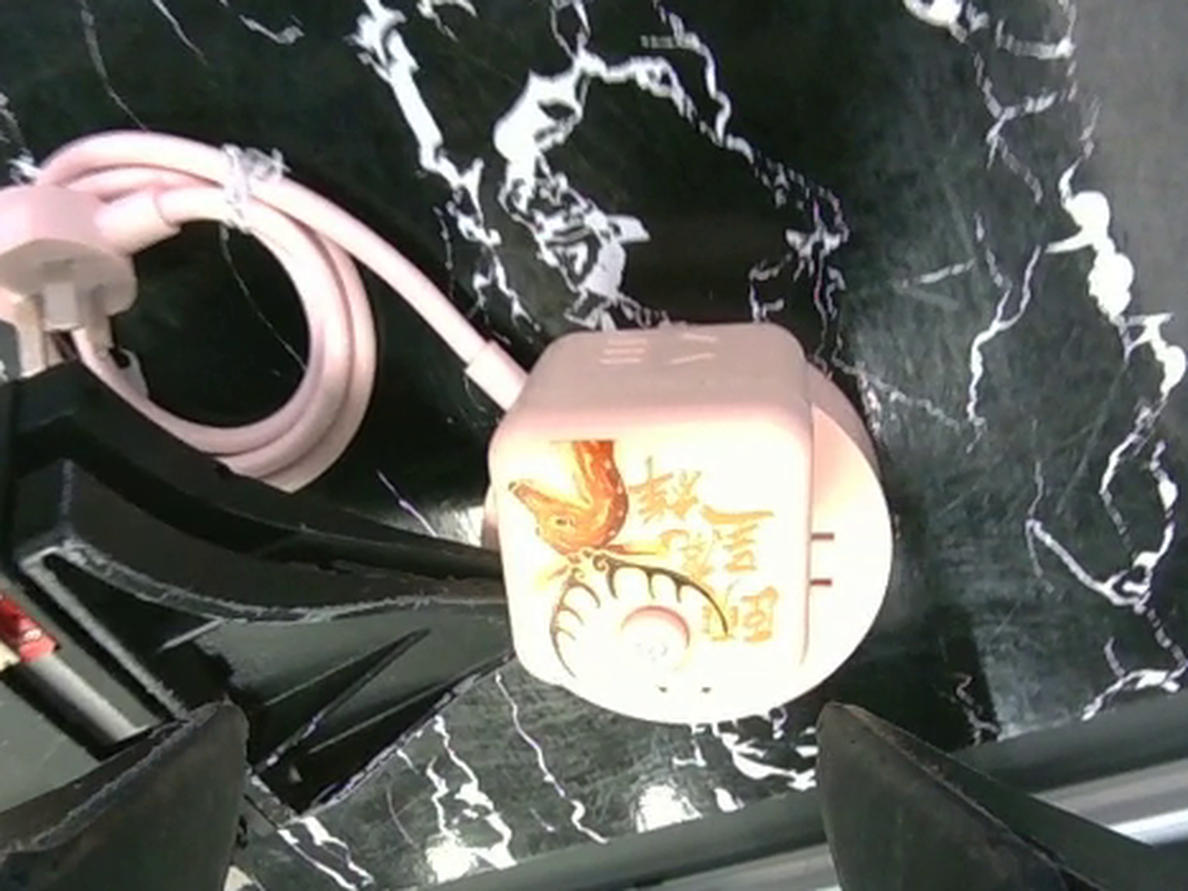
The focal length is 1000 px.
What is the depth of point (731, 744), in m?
0.311
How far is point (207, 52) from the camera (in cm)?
23.1
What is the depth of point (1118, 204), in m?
0.216
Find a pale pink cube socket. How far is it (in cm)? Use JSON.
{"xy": [690, 515], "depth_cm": 17.2}
